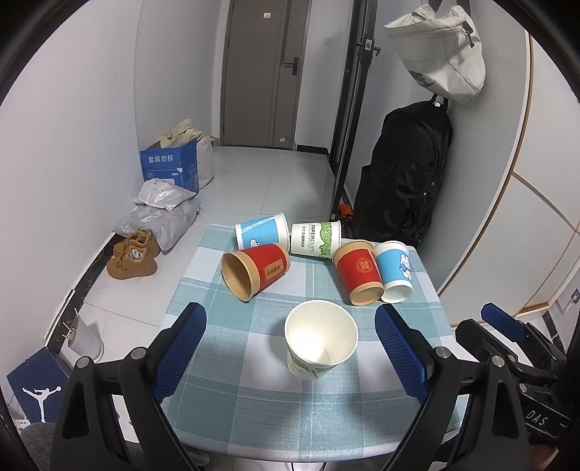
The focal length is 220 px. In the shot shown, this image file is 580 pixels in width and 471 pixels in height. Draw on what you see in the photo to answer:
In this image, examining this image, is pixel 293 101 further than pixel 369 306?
Yes

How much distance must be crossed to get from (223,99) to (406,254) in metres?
2.496

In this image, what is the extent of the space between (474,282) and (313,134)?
226.3 cm

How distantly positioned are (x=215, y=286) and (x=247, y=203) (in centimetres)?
110.0

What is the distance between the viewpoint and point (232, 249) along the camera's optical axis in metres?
0.389

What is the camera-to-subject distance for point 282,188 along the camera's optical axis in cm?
156.9

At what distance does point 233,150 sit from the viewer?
220.1 centimetres

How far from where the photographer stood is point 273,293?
32.5 cm

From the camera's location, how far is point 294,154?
7.463ft

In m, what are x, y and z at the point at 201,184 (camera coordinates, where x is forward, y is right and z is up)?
(1.444, -0.617, 0.434)

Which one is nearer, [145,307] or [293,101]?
[145,307]

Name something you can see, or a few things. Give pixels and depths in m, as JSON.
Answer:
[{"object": "black backpack", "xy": [402, 174], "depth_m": 0.462}, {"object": "blue rabbit cup", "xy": [393, 272], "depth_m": 0.308}, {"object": "white-and-green paper cup", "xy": [321, 341], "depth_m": 0.248}, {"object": "blue box", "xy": [170, 167], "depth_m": 1.067}, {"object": "checked tablecloth", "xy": [254, 399], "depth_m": 0.201}, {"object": "red cup", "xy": [256, 270], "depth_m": 0.279}]

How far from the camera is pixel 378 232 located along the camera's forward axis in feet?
1.893

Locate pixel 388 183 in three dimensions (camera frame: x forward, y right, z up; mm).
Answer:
(510, 250, 160)

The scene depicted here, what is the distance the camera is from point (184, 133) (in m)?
1.158

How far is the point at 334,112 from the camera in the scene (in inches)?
81.04

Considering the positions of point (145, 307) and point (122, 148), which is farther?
point (122, 148)

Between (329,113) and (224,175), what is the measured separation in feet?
4.411
